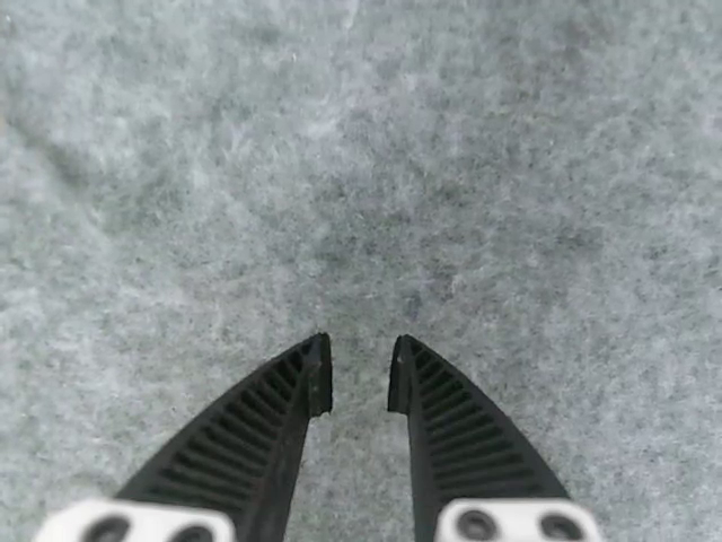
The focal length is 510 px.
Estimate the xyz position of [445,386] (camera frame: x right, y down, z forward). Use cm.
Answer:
(1.6, 2.5, 11.0)

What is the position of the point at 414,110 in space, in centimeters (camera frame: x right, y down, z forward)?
(1.1, -4.2, 13.4)

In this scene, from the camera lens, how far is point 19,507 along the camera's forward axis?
139 millimetres

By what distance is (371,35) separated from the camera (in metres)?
0.131

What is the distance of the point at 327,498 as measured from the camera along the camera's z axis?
5.67 inches

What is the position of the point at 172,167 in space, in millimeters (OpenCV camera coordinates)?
(-51, -27, 131)

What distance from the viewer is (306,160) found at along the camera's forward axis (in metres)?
0.133

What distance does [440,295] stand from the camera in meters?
0.140

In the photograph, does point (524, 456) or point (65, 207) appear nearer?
point (524, 456)

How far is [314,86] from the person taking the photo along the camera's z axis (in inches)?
5.17

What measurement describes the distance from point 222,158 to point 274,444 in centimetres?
7.6

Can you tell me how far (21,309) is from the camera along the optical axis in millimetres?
133

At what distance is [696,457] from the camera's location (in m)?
0.150

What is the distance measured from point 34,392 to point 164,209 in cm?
6.0

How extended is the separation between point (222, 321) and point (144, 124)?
54 mm

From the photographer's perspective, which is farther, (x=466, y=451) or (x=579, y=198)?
(x=579, y=198)

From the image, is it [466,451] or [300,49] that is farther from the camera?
[300,49]

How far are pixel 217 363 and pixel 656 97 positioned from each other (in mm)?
138

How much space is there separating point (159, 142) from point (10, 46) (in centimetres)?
4.3

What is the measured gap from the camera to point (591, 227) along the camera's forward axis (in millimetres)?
141

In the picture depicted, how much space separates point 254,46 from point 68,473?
124 mm
